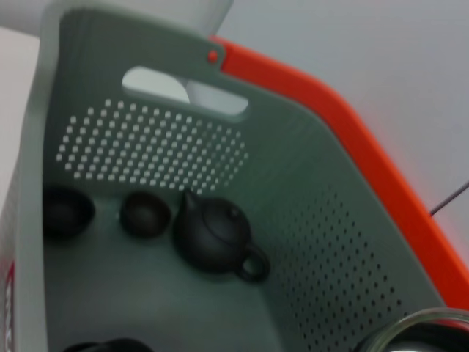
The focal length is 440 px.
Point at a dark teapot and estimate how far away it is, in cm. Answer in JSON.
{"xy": [212, 229], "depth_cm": 41.7}
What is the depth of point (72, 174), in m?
0.390
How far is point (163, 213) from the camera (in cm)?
43.0
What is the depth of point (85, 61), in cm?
31.2
